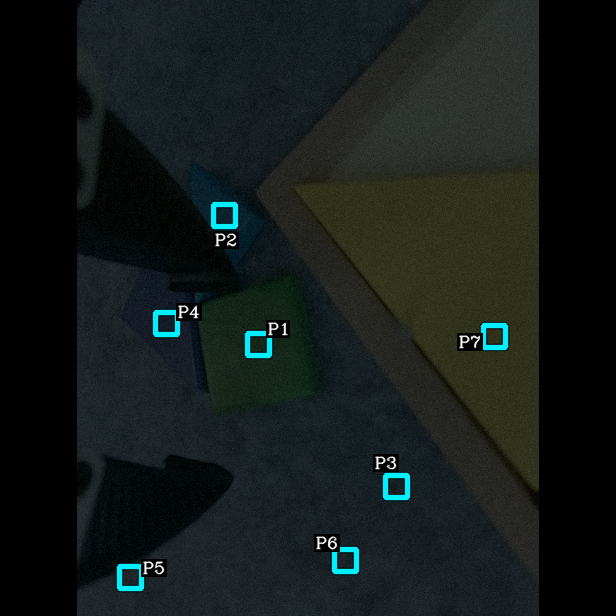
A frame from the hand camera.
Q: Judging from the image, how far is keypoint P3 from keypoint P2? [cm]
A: 9.3
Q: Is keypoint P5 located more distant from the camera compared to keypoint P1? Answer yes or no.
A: yes
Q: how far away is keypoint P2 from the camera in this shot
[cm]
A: 13.5
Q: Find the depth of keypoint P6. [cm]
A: 11.8
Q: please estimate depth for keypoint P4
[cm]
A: 14.3
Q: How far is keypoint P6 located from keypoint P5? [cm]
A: 8.5
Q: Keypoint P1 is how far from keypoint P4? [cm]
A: 3.7
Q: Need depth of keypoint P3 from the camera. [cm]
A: 11.3
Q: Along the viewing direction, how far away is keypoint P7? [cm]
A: 9.6
